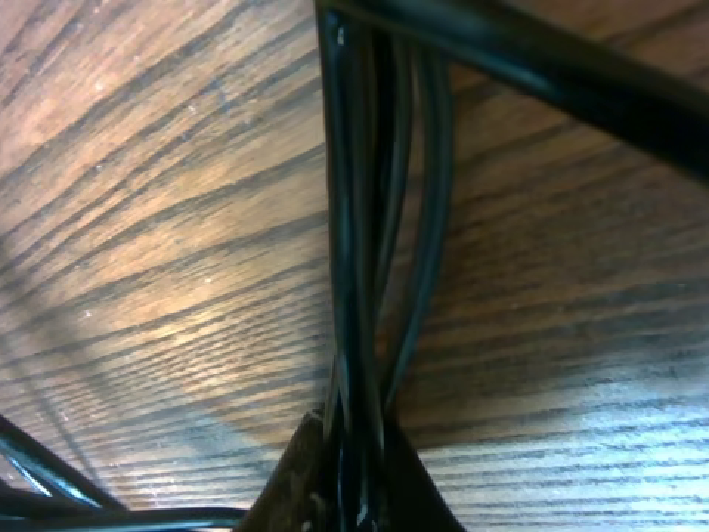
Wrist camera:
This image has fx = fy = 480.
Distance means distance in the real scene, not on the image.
1. Pixel (x=229, y=312) and pixel (x=251, y=132): distance?
Approx. 3.8 centimeters.
2. depth from camera for pixel (x=420, y=377)
Approx. 8.6 centimeters.
3. How far off is pixel (x=622, y=226) from pixel (x=585, y=302)?
Approx. 1.2 centimeters.
4. If I'm looking through this camera, how far away is pixel (x=251, y=132)?
Approx. 7.7 centimeters.
5. Tell me the distance between the camera and pixel (x=229, y=312).
Approx. 9.7 centimeters.
6. Estimate the camera's range to pixel (x=668, y=212).
Approx. 5.9 centimeters.
7. please estimate depth for pixel (x=355, y=324)
Approx. 7.6 centimeters.
8. What's the depth to pixel (x=622, y=226)?
Approx. 6.2 centimeters.
